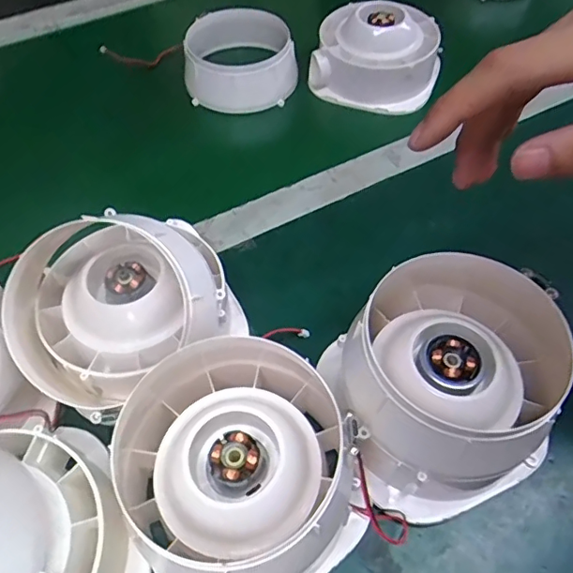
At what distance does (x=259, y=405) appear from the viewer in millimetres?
313

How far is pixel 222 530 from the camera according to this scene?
271 millimetres

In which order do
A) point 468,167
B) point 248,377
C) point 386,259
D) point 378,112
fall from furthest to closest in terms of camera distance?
point 378,112
point 386,259
point 248,377
point 468,167

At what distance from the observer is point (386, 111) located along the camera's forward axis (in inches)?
21.84

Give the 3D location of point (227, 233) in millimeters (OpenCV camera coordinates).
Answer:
(-52, -46, 459)

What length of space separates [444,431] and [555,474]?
130 mm

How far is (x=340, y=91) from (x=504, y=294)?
0.324 meters

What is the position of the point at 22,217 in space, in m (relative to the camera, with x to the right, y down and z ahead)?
(-0.462, -0.121, 0.920)

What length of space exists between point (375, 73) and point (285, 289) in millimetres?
260

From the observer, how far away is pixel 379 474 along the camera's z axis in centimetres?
32.9

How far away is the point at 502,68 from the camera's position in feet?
0.618

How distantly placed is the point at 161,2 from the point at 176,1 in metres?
0.022

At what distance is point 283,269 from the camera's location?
1.450ft

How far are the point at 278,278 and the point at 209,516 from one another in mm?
210

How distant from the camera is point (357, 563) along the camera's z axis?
30.9 centimetres

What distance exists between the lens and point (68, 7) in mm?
671

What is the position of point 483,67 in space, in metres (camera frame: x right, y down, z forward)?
(0.075, -0.083, 0.196)

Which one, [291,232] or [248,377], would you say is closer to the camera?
[248,377]

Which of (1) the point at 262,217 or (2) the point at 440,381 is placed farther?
(1) the point at 262,217

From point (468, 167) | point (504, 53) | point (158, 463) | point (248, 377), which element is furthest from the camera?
point (248, 377)

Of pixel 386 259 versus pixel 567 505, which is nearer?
pixel 567 505

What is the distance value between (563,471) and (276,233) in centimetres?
27.7

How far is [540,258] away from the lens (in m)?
0.455
